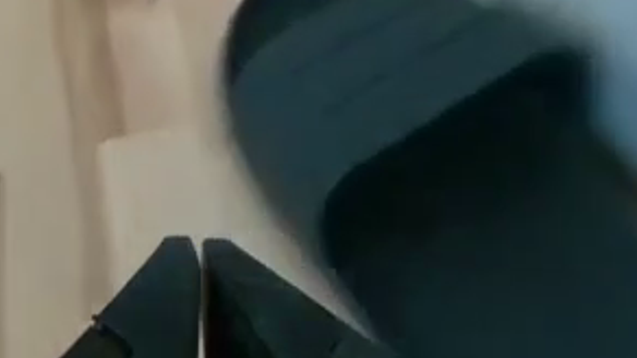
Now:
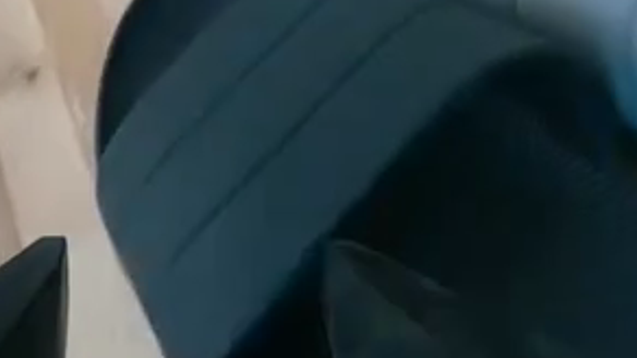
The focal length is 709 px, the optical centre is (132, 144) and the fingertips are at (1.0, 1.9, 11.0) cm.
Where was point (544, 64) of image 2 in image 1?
[563, 65]
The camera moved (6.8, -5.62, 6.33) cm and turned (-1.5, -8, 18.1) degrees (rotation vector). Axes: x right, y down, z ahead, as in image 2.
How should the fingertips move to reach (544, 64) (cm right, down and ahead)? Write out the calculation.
Same point in image 1: (563, 65)
Lens distortion: small
With the camera's turn undone = (563, 65) rotated by (1.5, 8, -18.1) degrees = (658, -123)
Shift in y = -123 - 64 = -187 px
Pixels from centre = -123 - 144 = -267 px
Depth = (focal length * move down - pixels from centre * move ahead) / shift = (709 * (-5.62) - (-267) * 6.33) / (-187) = (-3984.58 - (-1690.11)) / (-187) = -2294.47 / (-187) = 12.3 cm
Right of the camera = (x - centre x) * depth / focal length = (544 - 132) * 12.3 / 709 = 7.1 cm
Down from the camera = (y - centre y) * depth / focal length = (64 - 144) * 12.3 / 709 = -1.4 cm
Offset = (right, down, depth) - fingertips = (7.1, -1.4, 12.3) - (1.0, 1.9, 11.0) = (6.1, -3.3, 1.3) cm
Would the fingertips close on that exact spot? no
